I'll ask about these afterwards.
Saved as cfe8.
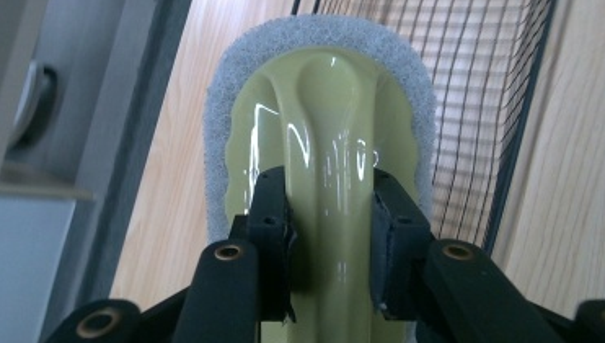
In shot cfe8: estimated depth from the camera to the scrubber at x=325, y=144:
3in
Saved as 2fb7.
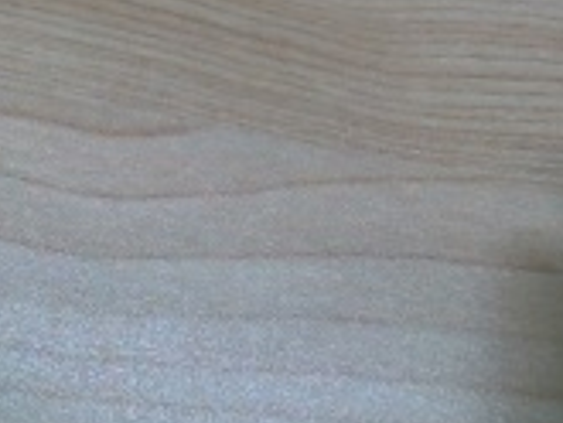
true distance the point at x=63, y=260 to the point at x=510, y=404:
2in
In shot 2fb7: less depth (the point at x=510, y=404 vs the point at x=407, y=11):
the point at x=510, y=404
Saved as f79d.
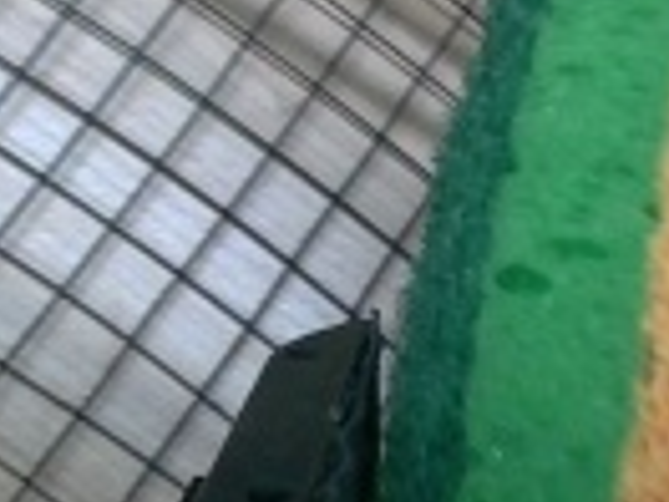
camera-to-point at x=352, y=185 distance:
7in
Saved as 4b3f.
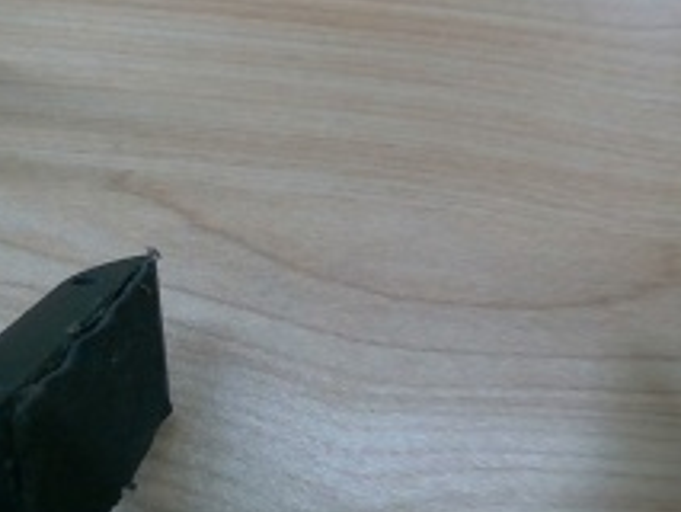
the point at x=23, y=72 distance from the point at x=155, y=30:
1in
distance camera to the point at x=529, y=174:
5in
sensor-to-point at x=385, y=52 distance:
5in
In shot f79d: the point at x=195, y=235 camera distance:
7in
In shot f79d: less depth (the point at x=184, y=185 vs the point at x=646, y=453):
the point at x=646, y=453
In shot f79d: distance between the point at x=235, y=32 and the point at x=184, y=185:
1in
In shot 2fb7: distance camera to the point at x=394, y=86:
5in
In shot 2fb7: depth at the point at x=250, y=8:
5in
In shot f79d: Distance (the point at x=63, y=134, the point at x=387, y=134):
2in
